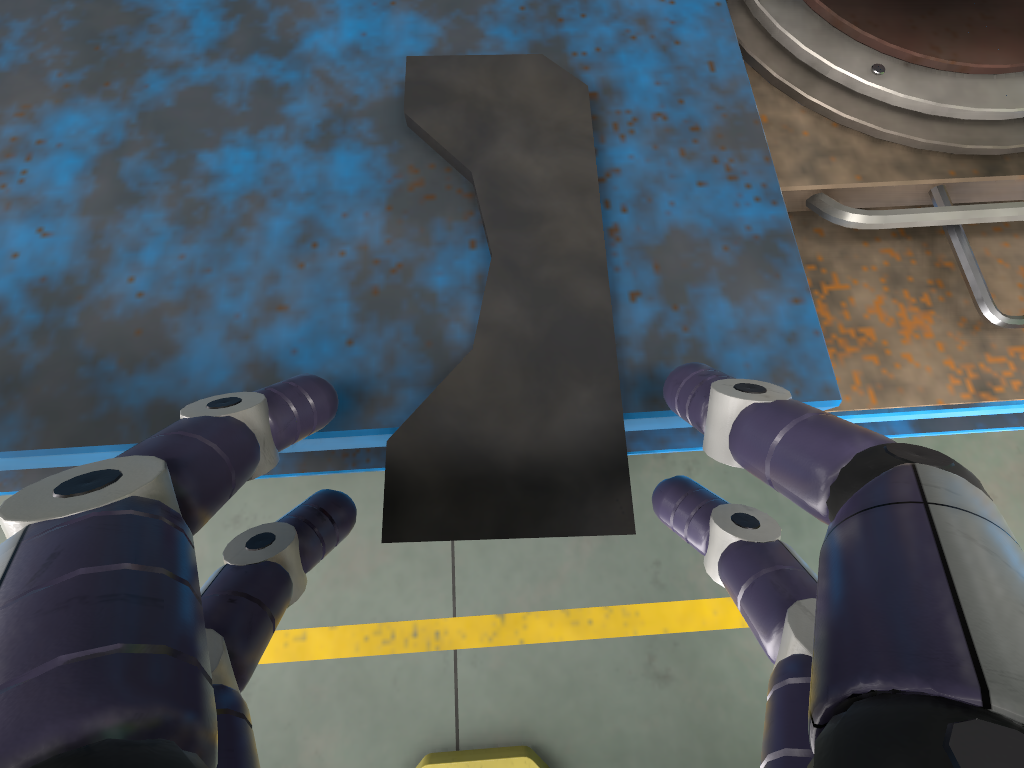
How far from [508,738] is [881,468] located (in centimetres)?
118.7

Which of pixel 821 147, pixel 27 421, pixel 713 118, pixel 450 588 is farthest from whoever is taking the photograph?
pixel 450 588

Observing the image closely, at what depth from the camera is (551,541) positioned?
1090 millimetres

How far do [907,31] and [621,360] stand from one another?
34.8cm

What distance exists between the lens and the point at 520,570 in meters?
1.07

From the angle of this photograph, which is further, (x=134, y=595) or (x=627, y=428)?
(x=627, y=428)

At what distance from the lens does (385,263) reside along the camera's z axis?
260 millimetres

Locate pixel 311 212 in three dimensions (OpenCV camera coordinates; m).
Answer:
(-0.129, -0.111, 0.270)

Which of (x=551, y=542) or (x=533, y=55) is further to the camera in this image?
(x=551, y=542)

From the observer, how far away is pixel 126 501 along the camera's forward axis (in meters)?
0.09

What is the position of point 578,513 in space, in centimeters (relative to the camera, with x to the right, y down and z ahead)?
(3.3, 6.5, 20.9)

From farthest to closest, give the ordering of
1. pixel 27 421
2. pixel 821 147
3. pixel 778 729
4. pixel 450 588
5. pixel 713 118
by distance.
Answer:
pixel 450 588 → pixel 821 147 → pixel 713 118 → pixel 27 421 → pixel 778 729

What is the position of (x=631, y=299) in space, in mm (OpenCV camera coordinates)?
(73, -51, 255)

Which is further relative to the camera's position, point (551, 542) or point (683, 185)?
point (551, 542)

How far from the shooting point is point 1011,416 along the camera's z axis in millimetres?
441

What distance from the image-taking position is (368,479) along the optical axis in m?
1.13

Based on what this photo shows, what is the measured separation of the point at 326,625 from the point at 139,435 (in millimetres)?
1014

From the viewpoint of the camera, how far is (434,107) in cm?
28.1

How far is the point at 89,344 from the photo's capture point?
24.4 centimetres

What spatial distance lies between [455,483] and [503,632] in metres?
0.99

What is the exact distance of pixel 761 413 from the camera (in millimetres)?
135

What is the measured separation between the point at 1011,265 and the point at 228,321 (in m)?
0.56

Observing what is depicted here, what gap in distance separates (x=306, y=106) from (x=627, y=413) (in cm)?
30.3
